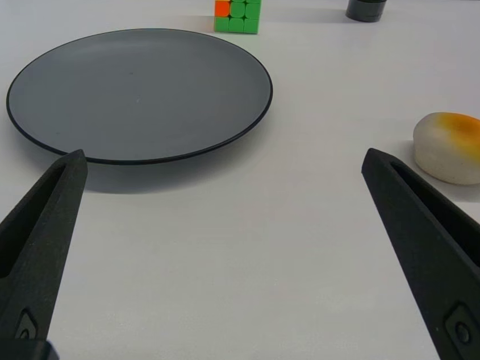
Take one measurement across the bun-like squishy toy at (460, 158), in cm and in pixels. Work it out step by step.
Real size ≈ 5.0 cm
Endpoints: (452, 184), (474, 117)
Apparent size = √((474 - 452)² + (184 - 117)²) = 71 px
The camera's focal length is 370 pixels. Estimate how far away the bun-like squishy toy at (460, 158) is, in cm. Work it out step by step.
Depth = focal length · real size / apparent size = 370 · 5.0 / 71 = 26.1 cm
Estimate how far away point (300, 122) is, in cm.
31.7
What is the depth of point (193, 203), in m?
0.24
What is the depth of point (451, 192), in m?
0.26
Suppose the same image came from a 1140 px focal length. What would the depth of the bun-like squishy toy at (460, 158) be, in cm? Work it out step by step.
Depth = focal length · real size / apparent size = 1140 · 5.0 / 71 = 80.3 cm
